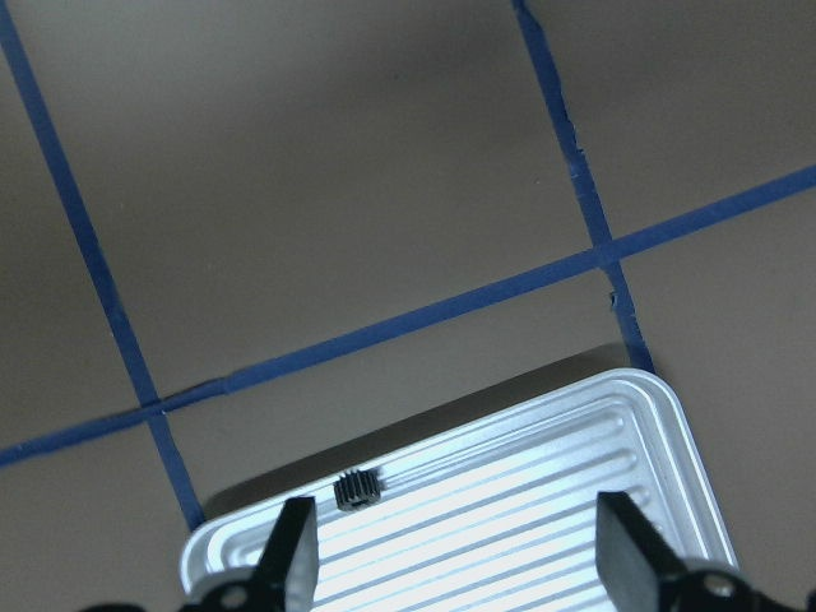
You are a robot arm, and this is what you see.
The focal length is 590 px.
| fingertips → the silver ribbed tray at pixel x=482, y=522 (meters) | 0.148 |
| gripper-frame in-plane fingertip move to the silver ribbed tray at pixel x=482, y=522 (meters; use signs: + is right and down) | 0.024, 0.066 |
